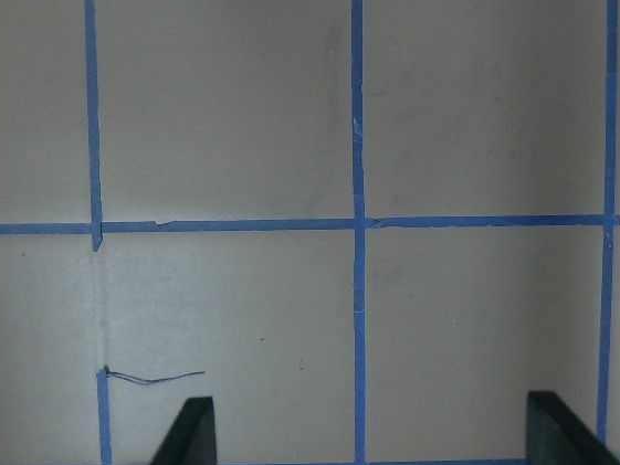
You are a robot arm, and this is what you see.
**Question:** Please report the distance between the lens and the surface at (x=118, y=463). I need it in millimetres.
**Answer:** 510 mm

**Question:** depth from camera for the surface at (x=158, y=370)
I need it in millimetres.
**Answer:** 500 mm

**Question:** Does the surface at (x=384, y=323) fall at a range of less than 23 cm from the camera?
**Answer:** no

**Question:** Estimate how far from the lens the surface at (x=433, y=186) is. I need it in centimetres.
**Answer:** 47.7 cm

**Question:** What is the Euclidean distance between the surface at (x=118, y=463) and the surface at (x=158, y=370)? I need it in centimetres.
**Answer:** 10.1 cm

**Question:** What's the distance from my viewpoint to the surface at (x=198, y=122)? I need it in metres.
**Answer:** 0.476 m

